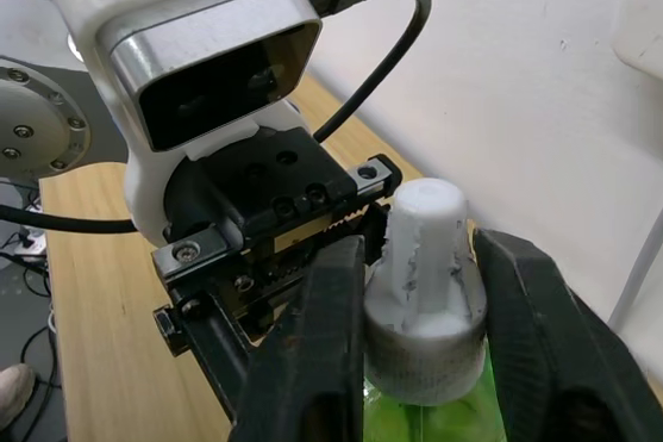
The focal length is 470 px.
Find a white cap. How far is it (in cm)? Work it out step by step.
Location: (424, 292)
Opposite edges: (424, 179), (424, 404)
Size in the image = 404 - 179 = 225 px
True size ~ 4.4 cm
Distance = focal length * true size / size in the image = 470 * 4.4 / 225 = 9.2 cm
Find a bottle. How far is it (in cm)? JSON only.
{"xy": [430, 324], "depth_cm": 8.5}
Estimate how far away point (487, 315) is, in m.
0.088
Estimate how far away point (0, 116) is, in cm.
15.6
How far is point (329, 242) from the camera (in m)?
0.143
